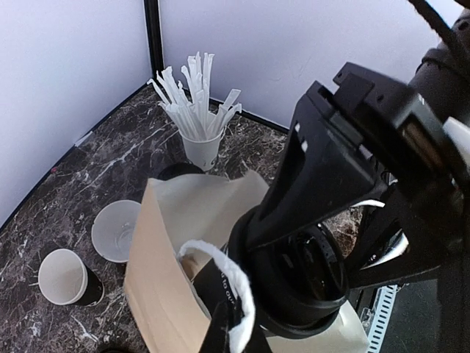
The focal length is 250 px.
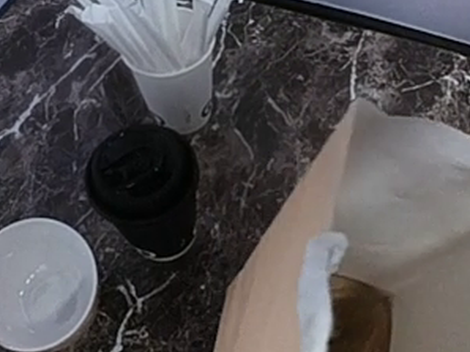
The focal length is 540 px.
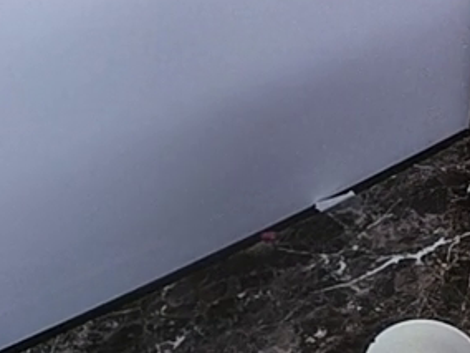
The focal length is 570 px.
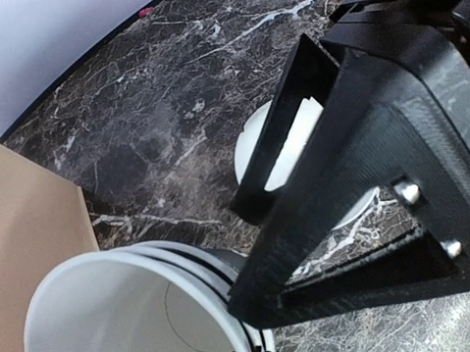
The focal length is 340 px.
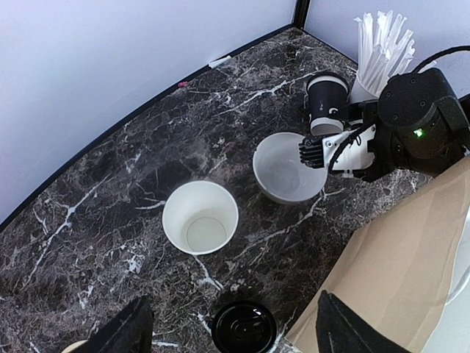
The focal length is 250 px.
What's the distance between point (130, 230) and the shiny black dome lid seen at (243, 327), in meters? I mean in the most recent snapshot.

around 0.232 m

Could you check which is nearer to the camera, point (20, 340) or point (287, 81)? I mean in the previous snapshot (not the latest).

point (287, 81)

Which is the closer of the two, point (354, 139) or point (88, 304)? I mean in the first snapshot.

point (354, 139)

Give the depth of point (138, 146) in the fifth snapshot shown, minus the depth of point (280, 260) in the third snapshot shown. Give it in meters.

-0.251 m

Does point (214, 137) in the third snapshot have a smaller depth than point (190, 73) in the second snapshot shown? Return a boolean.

false

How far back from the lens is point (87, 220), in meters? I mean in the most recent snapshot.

around 0.390 m

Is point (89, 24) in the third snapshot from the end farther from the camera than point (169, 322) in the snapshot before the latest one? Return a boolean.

true

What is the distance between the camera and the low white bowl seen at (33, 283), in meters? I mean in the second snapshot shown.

around 0.461 m

